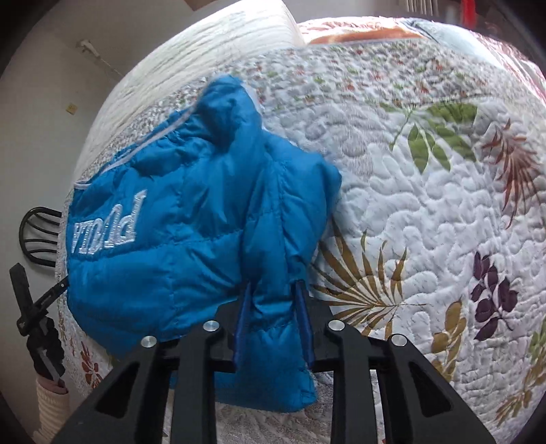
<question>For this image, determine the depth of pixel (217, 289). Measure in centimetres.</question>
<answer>about 11.8cm</answer>
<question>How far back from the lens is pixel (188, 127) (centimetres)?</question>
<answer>about 16.0cm</answer>
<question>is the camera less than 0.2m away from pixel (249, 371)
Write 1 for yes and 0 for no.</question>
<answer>1</answer>
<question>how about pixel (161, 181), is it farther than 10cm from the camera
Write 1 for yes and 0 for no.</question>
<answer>1</answer>
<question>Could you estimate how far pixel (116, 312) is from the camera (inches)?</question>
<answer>about 4.6in</answer>
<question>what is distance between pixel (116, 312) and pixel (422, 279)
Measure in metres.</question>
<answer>about 0.226m</answer>
